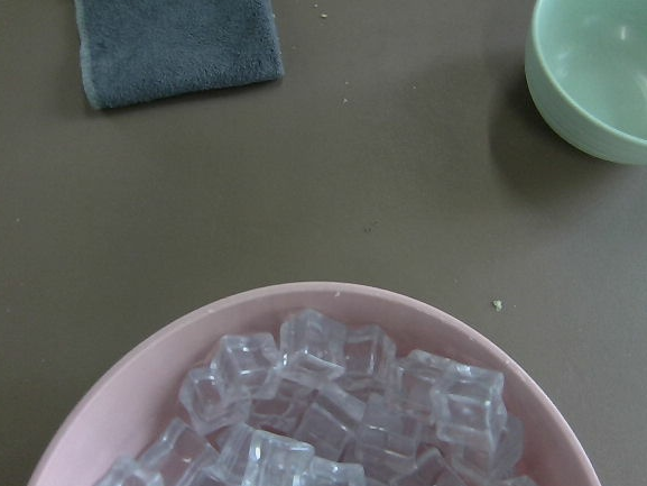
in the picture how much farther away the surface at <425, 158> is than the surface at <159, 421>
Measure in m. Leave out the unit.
0.10

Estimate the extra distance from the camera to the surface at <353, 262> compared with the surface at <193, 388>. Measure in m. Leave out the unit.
0.08

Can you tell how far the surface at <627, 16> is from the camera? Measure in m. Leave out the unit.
0.32

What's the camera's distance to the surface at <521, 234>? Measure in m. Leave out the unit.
0.31

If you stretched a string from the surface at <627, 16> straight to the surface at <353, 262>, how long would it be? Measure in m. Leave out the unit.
0.23

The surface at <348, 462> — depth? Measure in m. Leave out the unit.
0.21

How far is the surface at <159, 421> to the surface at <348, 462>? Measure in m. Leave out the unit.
0.08

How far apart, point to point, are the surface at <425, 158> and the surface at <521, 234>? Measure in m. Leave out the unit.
0.07

